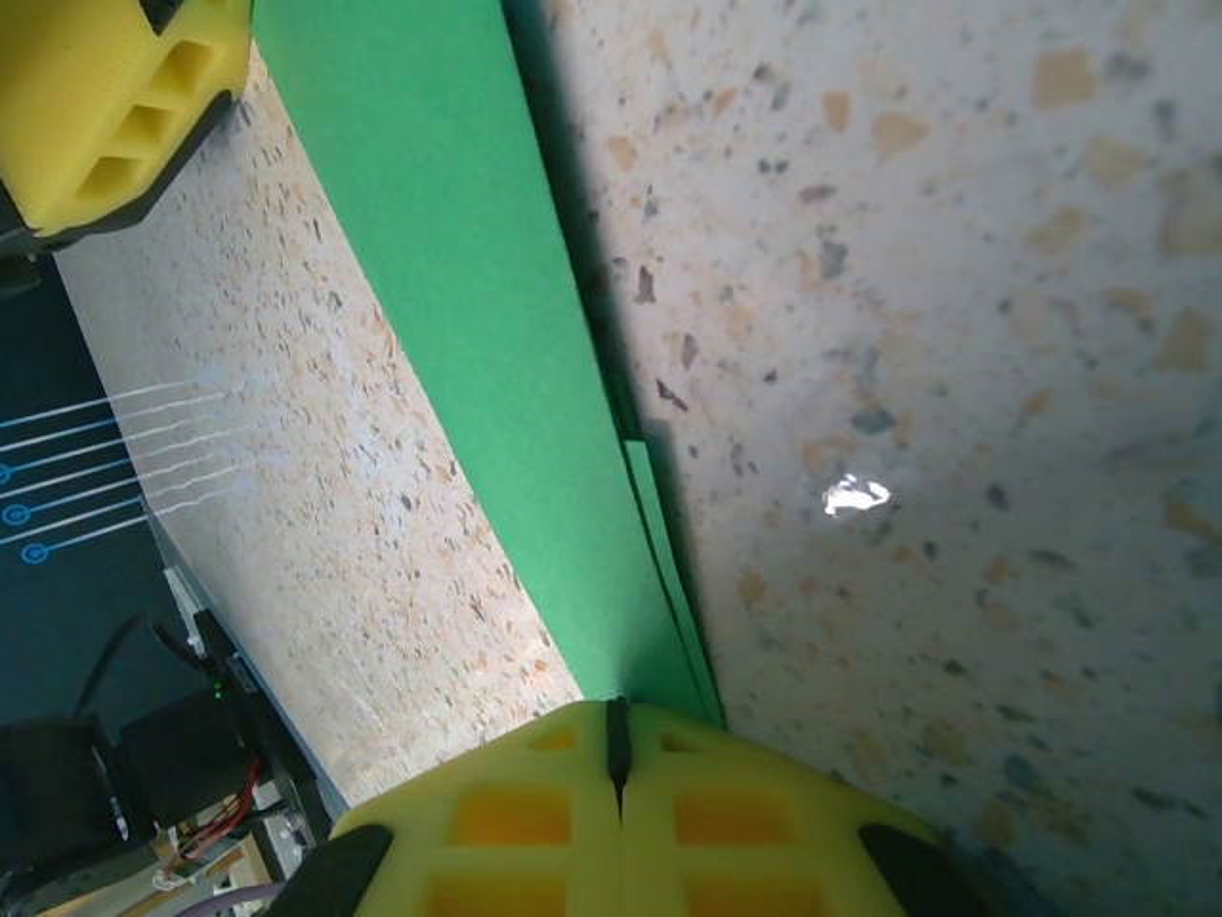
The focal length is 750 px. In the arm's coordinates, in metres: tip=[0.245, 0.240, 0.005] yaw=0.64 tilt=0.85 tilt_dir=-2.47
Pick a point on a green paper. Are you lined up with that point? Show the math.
Green paper: at (638, 453)
Going straight down, the gripper lands at: (643, 731)
Offset right in the image ≈ 0.001 m
Offset up in the image ≈ 0.040 m
Image right, in the arm's axes = (cos(yaw), sin(yaw)) = (cos(0.64), sin(0.64)) = (0.802, 0.597)
Image up, in the arm's axes = (-sin(yaw), cos(yaw)) = (-0.597, 0.802)
Move = offset right × image right + offset up × image up = 0.001 × (0.802, 0.597) + 0.040 × (-0.597, 0.802) = (-0.023, 0.033) m
New position = tip + move = (0.245, 0.240) + (-0.023, 0.033) = (0.222, 0.273) m
Distance to move = √((-0.023)² + 0.033²) = 0.040 m
Lined up (within 0.02 m)? 0.040 ≥ 0.02, so no
